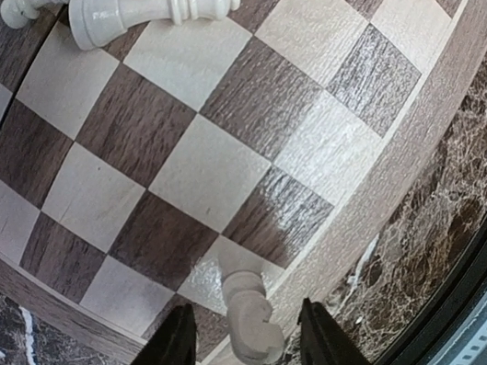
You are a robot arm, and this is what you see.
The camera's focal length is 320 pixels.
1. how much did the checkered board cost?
can't tell from the photo
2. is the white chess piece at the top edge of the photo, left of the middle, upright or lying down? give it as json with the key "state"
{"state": "lying down"}
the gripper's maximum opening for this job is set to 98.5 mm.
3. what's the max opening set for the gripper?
the gripper's maximum opening is set to 98.5 mm.
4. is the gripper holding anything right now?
it doesn't look like it's gripping anything yet, though a white chess piece is between its black fingers.
